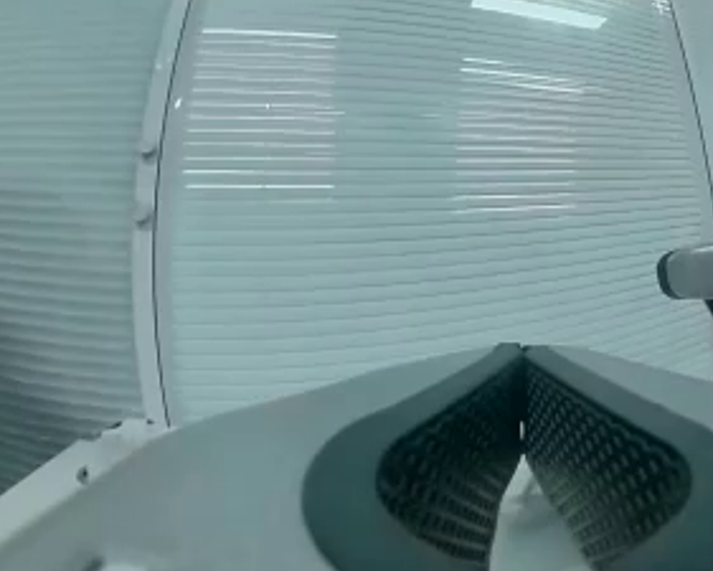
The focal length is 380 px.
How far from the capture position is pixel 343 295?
0.619 m

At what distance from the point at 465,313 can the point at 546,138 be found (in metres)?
0.347

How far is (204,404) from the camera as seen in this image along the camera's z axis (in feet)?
2.073

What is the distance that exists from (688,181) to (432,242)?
1.943ft

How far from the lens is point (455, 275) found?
613 millimetres

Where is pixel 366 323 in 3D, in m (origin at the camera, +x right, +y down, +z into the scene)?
(0.015, 0.058, 0.622)

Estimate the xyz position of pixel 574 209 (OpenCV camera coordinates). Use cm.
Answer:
(38.1, -12.3, 59.9)

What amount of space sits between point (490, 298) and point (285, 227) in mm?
342

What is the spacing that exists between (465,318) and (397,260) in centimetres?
14.5

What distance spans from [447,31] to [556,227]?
1.362 feet

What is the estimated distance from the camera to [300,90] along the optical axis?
591 mm

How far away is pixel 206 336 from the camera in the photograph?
0.623 metres

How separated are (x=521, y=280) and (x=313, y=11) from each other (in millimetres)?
591

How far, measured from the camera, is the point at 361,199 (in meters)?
0.606

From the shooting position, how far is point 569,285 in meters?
0.610

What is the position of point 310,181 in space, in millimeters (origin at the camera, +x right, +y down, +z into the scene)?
(-75, -156, 605)

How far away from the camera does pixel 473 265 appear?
611 mm

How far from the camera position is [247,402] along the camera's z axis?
632 millimetres
